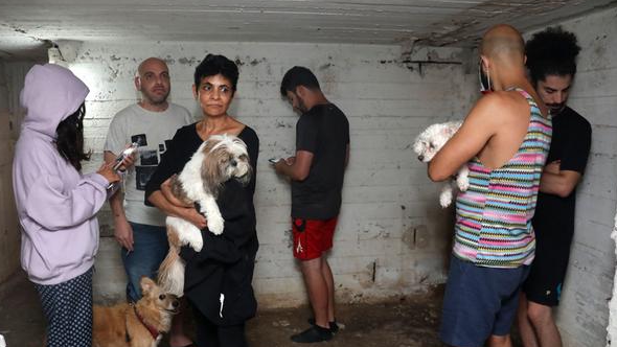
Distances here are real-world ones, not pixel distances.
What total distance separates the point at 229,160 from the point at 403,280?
126 inches

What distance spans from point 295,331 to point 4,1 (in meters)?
3.25

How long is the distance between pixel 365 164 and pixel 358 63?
99 cm

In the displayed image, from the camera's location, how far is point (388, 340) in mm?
4026

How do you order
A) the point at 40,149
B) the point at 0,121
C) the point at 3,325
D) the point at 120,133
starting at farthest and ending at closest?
the point at 0,121 → the point at 3,325 → the point at 120,133 → the point at 40,149

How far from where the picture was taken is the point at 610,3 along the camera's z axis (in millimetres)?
2974

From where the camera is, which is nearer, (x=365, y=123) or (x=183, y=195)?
(x=183, y=195)

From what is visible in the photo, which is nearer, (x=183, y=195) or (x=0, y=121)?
(x=183, y=195)

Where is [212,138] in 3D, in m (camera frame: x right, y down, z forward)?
(-0.48, -0.17, 2.37)

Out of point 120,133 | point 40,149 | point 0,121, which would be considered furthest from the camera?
point 0,121

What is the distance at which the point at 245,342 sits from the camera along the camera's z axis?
2.55 meters

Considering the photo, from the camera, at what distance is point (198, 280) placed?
7.84 ft

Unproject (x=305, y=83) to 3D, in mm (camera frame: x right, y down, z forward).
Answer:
(-21, -738, 3879)

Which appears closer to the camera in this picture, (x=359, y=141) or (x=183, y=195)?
(x=183, y=195)

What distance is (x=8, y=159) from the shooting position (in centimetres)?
550

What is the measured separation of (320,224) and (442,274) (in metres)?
1.81

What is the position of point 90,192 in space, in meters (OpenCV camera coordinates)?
(-1.08, 0.10, 2.35)

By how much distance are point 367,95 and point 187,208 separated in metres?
2.69

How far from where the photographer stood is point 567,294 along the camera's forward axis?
11.4 feet

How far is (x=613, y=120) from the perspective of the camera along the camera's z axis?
10.1 ft

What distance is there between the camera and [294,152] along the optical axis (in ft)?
15.0

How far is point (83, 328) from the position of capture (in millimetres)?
2407

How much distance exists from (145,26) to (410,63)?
2497 mm
